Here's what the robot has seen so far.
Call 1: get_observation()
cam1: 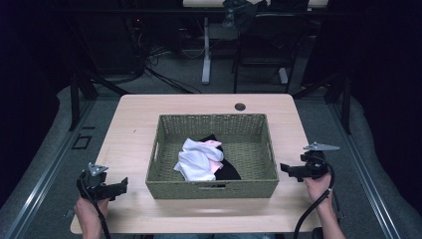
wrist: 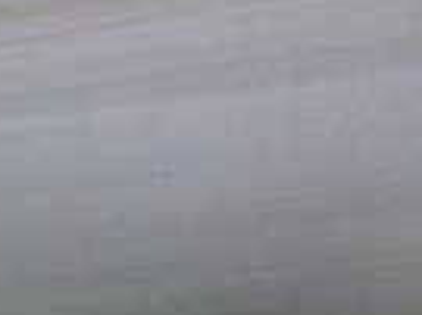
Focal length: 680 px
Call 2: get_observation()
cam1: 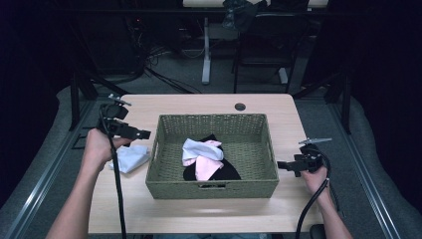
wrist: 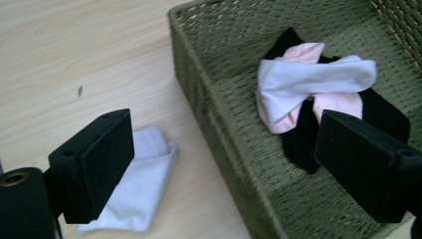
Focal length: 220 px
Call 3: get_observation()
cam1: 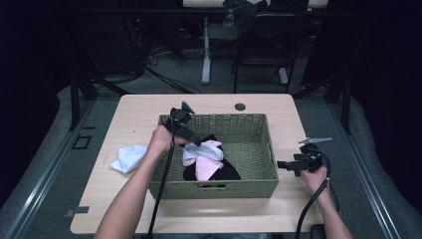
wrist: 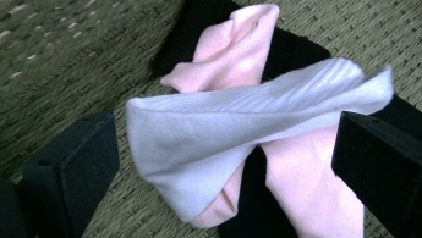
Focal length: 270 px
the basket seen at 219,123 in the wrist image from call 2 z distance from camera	19.8 cm.
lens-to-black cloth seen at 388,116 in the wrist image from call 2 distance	32.2 cm.
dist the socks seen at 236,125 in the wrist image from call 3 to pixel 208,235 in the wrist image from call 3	10.3 cm.
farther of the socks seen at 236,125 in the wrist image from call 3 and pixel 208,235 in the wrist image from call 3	Pixel 208,235 in the wrist image from call 3.
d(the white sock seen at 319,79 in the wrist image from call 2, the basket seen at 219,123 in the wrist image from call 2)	15.1 cm.
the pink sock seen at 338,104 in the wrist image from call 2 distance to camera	28.2 cm.
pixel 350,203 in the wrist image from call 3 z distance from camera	17.4 cm.
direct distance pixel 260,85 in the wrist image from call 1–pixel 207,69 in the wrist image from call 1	1.3 cm.
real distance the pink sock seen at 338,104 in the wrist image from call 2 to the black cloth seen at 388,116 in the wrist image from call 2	11.0 cm.
